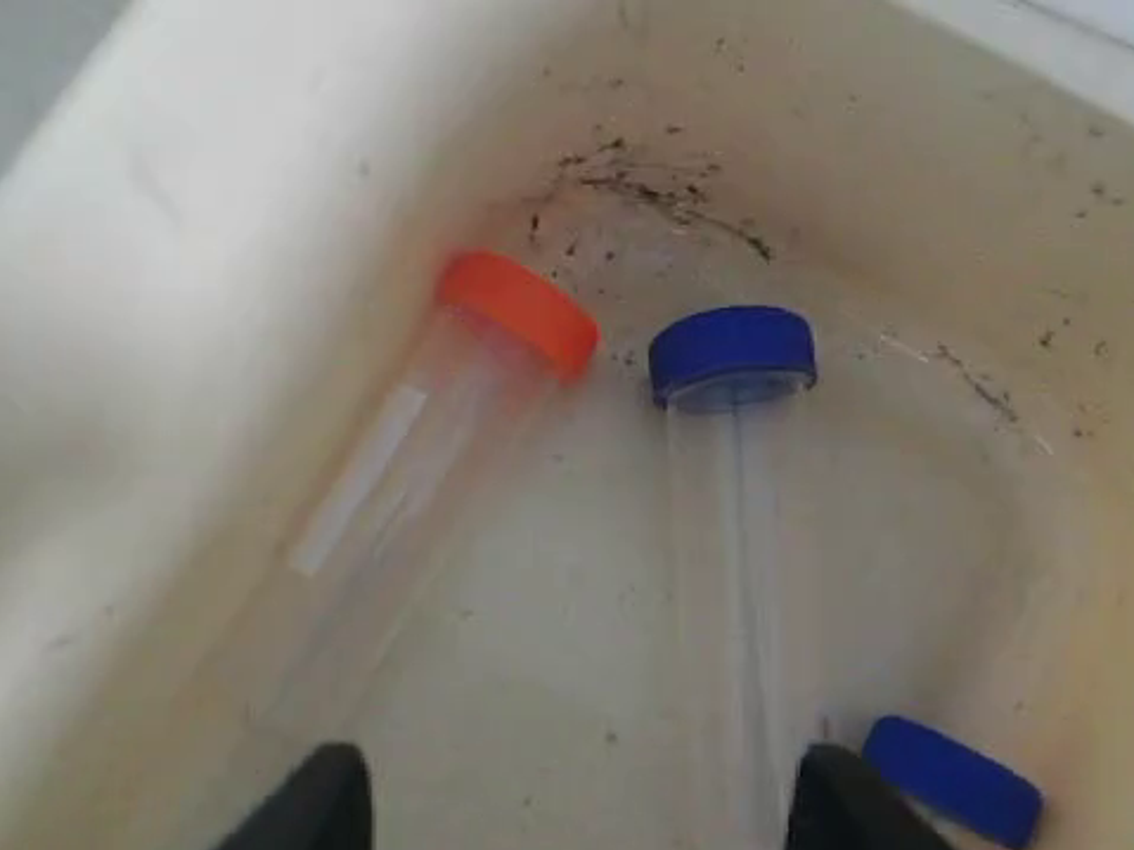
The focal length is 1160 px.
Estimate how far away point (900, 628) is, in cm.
24.9
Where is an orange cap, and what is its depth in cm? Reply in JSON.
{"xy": [488, 285], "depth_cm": 23.7}
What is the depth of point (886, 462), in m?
0.255
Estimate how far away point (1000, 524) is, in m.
0.253
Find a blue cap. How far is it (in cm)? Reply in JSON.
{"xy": [756, 349], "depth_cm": 23.3}
